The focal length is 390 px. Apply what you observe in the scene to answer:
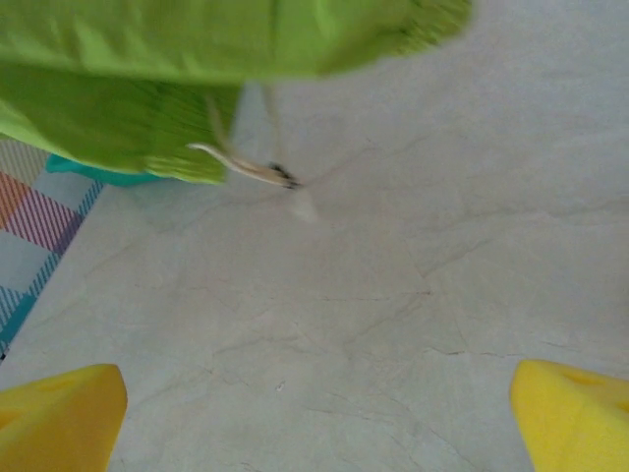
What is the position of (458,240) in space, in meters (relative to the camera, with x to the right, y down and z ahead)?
(0.131, 0.003, 0.339)

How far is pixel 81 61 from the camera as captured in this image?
0.560ft

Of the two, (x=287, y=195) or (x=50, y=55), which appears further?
(x=287, y=195)

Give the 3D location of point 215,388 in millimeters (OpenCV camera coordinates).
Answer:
(-95, 153, 388)

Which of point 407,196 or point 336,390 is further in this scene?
point 407,196

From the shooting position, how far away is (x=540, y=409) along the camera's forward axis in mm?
82

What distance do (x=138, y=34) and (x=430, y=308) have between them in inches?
10.94

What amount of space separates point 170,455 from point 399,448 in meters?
0.231

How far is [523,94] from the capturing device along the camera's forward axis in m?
0.375

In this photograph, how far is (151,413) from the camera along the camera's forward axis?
413 mm

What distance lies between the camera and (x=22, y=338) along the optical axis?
60.7cm

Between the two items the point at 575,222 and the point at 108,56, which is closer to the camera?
the point at 108,56

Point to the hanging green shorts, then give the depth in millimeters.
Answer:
[198, 59], 164 millimeters

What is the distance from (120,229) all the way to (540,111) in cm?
58.9

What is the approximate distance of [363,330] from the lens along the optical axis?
34.2 centimetres

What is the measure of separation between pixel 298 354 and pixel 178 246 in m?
0.253

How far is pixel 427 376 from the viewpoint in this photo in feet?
0.983

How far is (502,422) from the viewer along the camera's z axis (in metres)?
0.263
